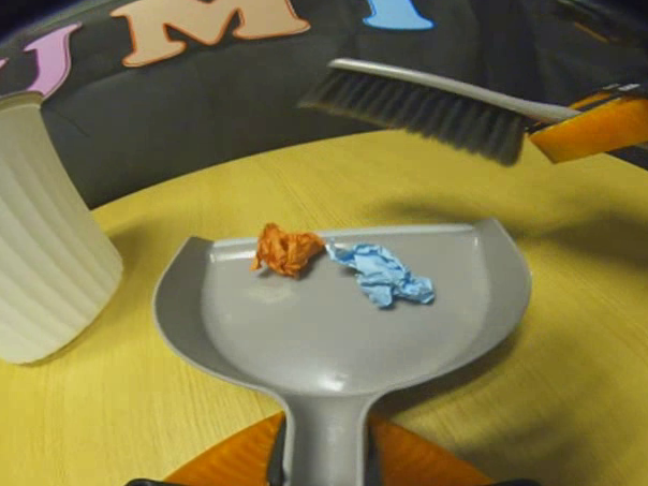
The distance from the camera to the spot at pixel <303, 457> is 10 centimetres.
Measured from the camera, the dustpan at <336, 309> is 20 centimetres away.
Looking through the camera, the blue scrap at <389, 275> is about 20 centimetres away.
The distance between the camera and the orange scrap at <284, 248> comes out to 22 centimetres.
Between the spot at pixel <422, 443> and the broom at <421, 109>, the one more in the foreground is the spot at pixel <422, 443>.
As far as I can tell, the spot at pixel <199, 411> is 15 centimetres from the camera.
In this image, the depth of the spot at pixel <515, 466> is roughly 11 centimetres.
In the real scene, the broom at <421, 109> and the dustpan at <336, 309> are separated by 15 centimetres, point to point.
